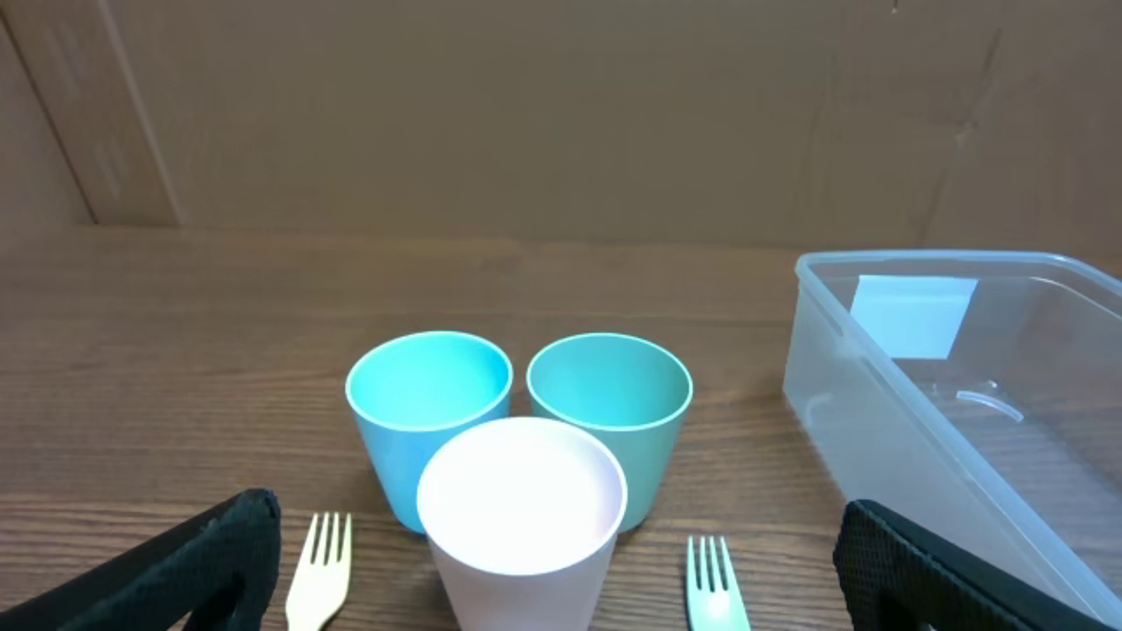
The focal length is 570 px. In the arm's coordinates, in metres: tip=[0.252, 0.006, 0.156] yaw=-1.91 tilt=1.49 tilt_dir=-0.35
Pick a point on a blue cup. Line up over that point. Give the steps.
Blue cup: pixel (430, 382)
Spot straight below the gripper: below the picture
Error right in the picture ≈ -0.066 m
Error up in the picture ≈ 0.177 m
Picture right, in the arm's axes = (cos(yaw), sin(yaw)) = (cos(-1.91), sin(-1.91)) = (-0.333, -0.943)
Picture up, in the arm's axes = (-sin(yaw), cos(yaw)) = (0.943, -0.333)
Move = error right × picture right + error up × picture up = -0.066 × (-0.333, -0.943) + 0.177 × (0.943, -0.333) = (0.189, 0.003) m
Target = tip + move = (0.252, 0.006) + (0.189, 0.003) = (0.441, 0.009) m
Length of the move = √(0.189² + 0.003²) = 0.189 m
Lined up before the move (within 0.02 m)? 0.189 ≥ 0.02, so no
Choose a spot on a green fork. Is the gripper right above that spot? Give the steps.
Green fork: pixel (714, 603)
Spot straight below the gripper: below the picture
Error right in the picture ≈ 0.075 m
Error up in the picture ≈ 0.090 m
Picture right, in the arm's axes = (cos(yaw), sin(yaw)) = (cos(-1.91), sin(-1.91)) = (-0.333, -0.943)
Picture up, in the arm's axes = (-sin(yaw), cos(yaw)) = (0.943, -0.333)
Move = error right × picture right + error up × picture up = 0.075 × (-0.333, -0.943) + 0.090 × (0.943, -0.333) = (0.060, -0.101) m
Target = tip + move = (0.252, 0.006) + (0.060, -0.101) = (0.312, -0.095) m
Length of the move = √(0.060² + (-0.101)²) = 0.117 m
Lined up (within 0.02 m)? 0.117 ≥ 0.02, so no
